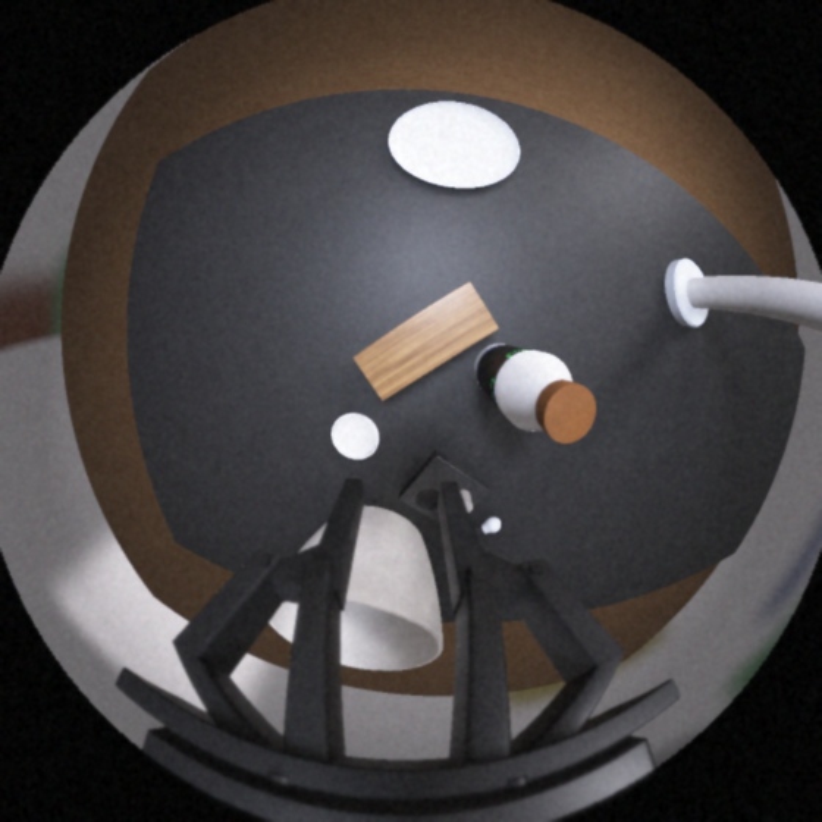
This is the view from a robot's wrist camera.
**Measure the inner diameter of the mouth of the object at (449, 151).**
134 mm

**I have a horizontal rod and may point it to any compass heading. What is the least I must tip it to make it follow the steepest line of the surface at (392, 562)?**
83°

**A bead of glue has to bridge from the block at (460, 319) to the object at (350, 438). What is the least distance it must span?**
31 mm

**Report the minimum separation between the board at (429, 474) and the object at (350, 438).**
52 mm

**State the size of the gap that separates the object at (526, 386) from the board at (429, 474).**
79 mm

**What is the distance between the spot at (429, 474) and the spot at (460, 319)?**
156 mm

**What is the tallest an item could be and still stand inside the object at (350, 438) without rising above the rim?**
6 mm

